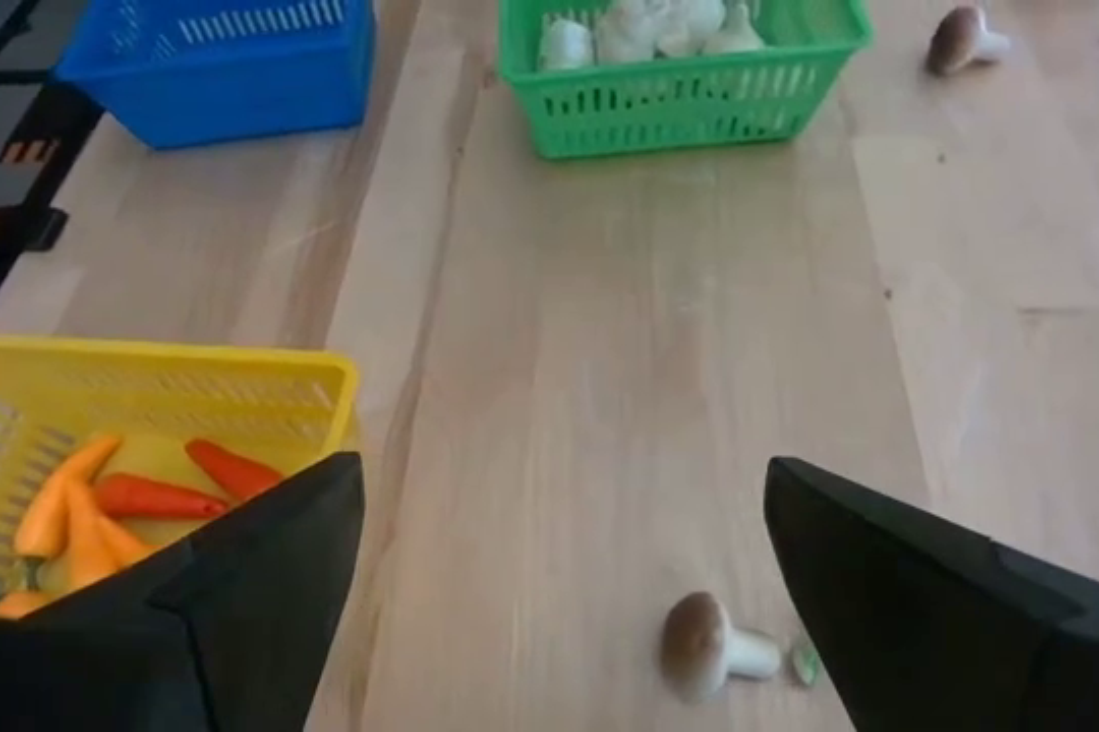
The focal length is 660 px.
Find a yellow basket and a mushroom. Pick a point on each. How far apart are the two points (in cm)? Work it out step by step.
Yellow basket: pixel (39, 393), depth ~ 25.0 cm
Mushroom: pixel (707, 649), depth ~ 18.8 cm
Gap across the image ~ 24.7 cm
Depth gap = 25.0 - 18.8 = 6.2 cm
Total distance = sqrt(gap across the image**2 + depth gap**2) = sqrt(24.7**2 + 6.2**2) = 25.5 cm
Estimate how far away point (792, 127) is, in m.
0.307
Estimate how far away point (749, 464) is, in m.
0.238
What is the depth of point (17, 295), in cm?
32.8
